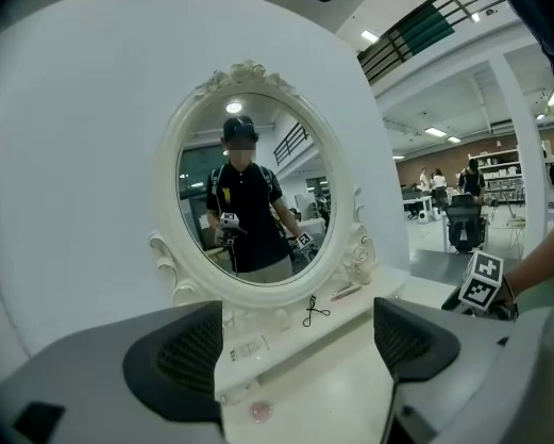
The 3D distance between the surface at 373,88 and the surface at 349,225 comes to 3261 mm.
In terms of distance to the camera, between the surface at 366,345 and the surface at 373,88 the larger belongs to the surface at 373,88.
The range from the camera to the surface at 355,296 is 429 mm.
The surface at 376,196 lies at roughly 593 mm from the camera.
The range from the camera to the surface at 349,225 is 495 mm.
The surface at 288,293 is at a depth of 417 mm.
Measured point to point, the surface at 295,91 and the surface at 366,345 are 792 mm apart.
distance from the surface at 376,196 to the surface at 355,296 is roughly 421 mm
